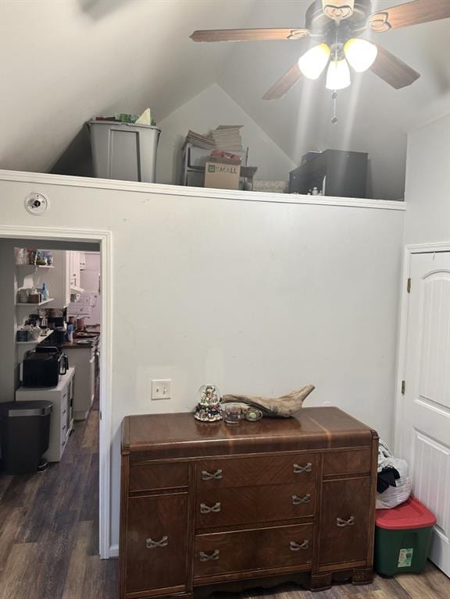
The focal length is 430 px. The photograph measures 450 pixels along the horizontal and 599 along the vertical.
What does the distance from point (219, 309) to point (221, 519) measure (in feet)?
3.84

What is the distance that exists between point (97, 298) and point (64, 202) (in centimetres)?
549

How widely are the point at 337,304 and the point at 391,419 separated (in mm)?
895

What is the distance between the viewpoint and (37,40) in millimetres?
1557

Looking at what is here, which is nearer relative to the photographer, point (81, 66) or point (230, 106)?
point (81, 66)

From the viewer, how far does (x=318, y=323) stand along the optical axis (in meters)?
2.84

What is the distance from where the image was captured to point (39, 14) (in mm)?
1443

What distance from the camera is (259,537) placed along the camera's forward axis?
230 centimetres

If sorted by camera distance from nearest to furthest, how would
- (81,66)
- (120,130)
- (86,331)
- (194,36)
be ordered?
(194,36) < (81,66) < (120,130) < (86,331)

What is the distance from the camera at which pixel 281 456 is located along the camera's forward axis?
2.31 metres

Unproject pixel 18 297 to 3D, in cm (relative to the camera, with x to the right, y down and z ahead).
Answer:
(-200, -2, 418)

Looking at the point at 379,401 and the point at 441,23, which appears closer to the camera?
the point at 441,23

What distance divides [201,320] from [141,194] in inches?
32.9

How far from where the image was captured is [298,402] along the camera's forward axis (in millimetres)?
2576

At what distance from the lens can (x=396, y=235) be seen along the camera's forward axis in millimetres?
2932

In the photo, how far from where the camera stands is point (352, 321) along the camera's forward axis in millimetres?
2891

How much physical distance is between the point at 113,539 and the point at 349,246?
2.37 meters

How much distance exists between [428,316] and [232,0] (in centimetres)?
216

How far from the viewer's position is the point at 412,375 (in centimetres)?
283

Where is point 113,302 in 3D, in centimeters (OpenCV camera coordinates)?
(-65, 2, 252)

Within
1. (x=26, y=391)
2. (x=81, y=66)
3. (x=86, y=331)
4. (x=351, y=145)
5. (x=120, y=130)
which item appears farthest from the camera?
(x=86, y=331)

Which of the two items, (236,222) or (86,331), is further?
(86,331)

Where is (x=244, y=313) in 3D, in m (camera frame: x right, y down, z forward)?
(0.12, 0.09, 2.73)
